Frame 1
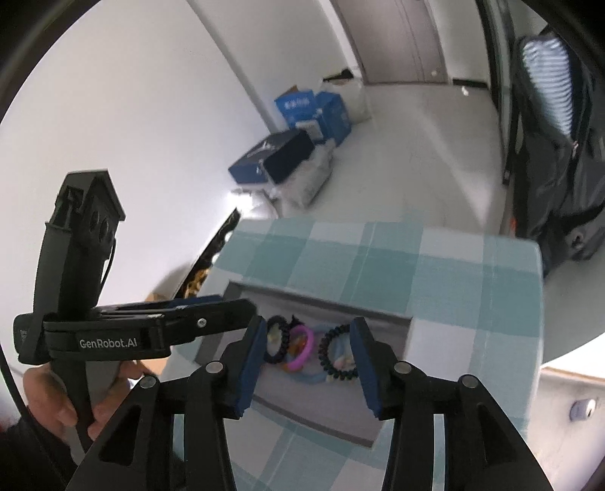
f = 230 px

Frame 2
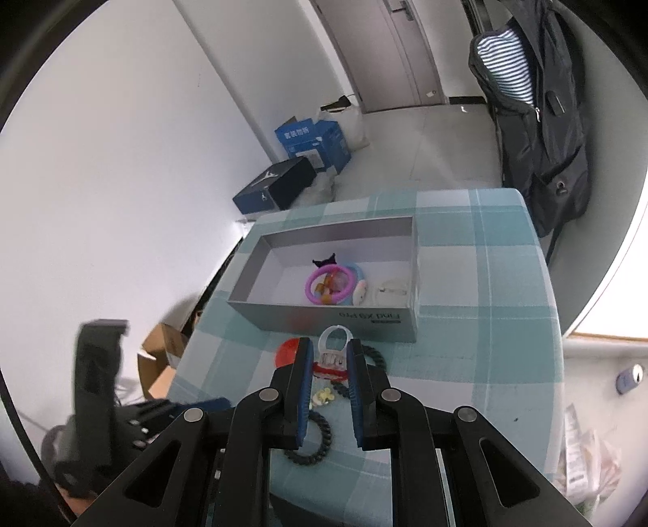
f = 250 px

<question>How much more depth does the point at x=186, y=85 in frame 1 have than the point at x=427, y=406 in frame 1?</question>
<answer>25.4 inches.</answer>
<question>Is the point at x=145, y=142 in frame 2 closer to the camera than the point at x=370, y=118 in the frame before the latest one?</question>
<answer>Yep.</answer>
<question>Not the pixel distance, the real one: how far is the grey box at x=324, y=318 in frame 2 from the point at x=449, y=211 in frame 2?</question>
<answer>8.3 inches.</answer>
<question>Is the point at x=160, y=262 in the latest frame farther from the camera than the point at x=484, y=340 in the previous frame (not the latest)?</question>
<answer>Yep.</answer>
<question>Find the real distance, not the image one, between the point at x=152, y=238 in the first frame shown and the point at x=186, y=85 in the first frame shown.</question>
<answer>27.6 inches.</answer>
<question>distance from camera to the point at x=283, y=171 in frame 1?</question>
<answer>37.5 inches.</answer>
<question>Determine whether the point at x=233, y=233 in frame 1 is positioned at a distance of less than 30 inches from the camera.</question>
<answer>Yep.</answer>
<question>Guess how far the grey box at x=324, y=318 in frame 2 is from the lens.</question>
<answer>8.2 inches.</answer>
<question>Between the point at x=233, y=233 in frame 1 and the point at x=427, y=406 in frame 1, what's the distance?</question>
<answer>14.8 inches.</answer>
